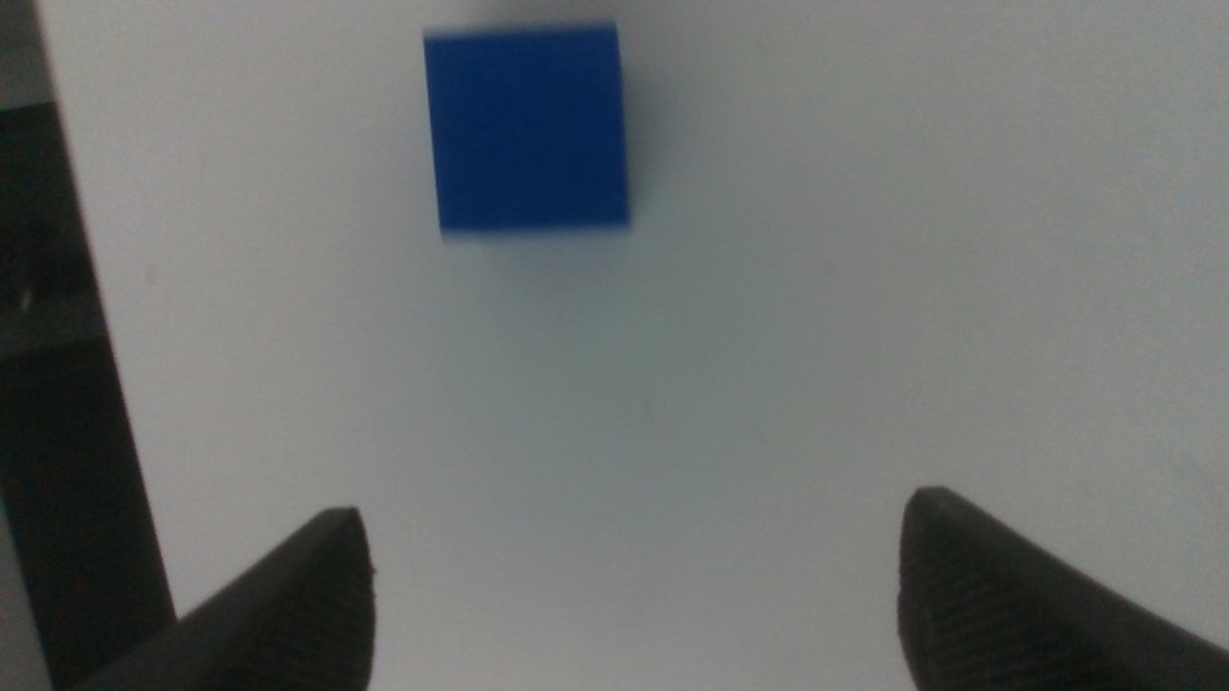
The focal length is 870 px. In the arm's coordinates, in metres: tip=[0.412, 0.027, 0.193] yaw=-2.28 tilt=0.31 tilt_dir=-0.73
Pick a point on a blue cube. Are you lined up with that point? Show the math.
Blue cube: at (523, 85)
Where the gripper would land: (627, 422)
Offset right in the image: about -0.023 m
Offset up in the image: about 0.092 m
Image right, in the arm's axes = (cos(yaw), sin(yaw)) = (cos(-2.28), sin(-2.28)) = (-0.651, -0.759)
Image up, in the arm's axes = (-sin(yaw), cos(yaw)) = (0.759, -0.651)
Move = offset right * image right + offset up * image up = -0.023 * (-0.651, -0.759) + 0.092 * (0.759, -0.651) = (0.085, -0.042) m
Goal = tip + move = (0.412, 0.027) + (0.085, -0.042) = (0.497, -0.015) m
Distance to move = sqrt(0.085^2 + (-0.042)^2) = 0.095 m
Lined up (within 0.02 m)? 0.095 >= 0.02, so no
